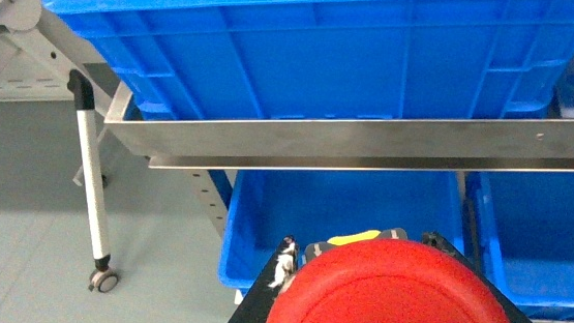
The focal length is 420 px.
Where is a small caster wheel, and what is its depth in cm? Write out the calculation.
Pixel: (102, 280)
Edges: (90, 277), (117, 282)
Apparent size = √((117 - 90)² + (282 - 277)²) = 27 px
Actual size ≈ 6.7 cm
Depth = focal length · actual size / apparent size = 420 · 6.7 / 27 = 104.2 cm
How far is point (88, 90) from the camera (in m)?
1.019
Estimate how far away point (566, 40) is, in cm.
31.1
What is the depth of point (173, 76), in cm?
36.9
